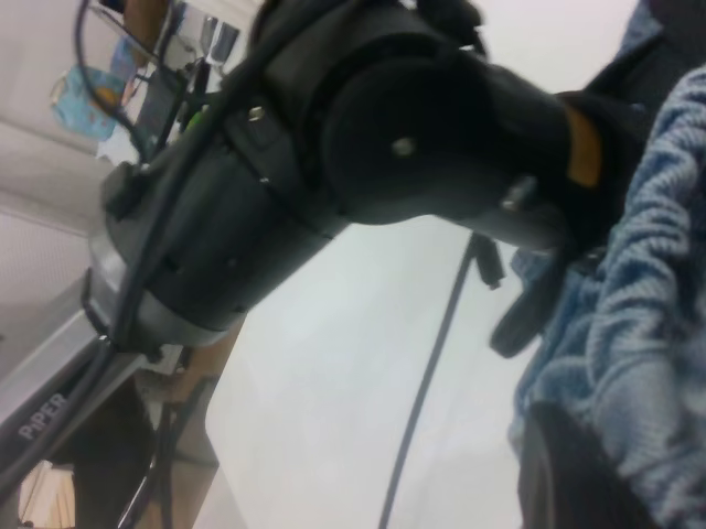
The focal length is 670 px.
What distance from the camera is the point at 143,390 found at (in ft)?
10.691

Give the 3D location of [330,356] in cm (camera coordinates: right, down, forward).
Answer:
(-1.6, 8.1, 64.1)

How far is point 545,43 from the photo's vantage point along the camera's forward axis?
50.6 cm

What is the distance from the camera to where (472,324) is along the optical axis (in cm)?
48.9

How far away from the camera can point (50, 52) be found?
9.526ft

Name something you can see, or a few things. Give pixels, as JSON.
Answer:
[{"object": "gathered waistband", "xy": [639, 321]}]

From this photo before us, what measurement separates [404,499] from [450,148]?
1.208 feet

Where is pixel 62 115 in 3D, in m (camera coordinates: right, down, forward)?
(-1.145, -0.630, 2.721)

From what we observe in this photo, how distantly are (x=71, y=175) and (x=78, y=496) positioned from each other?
1.465 metres

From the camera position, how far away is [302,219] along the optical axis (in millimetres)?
210

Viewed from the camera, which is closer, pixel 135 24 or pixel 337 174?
pixel 337 174

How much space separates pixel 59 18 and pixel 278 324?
2652mm

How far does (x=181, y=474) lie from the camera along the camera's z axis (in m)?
2.869

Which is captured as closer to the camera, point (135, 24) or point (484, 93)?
point (484, 93)

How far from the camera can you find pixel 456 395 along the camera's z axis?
0.484 m

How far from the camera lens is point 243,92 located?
7.82 inches

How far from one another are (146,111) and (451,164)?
7.078ft

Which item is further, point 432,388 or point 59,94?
point 59,94
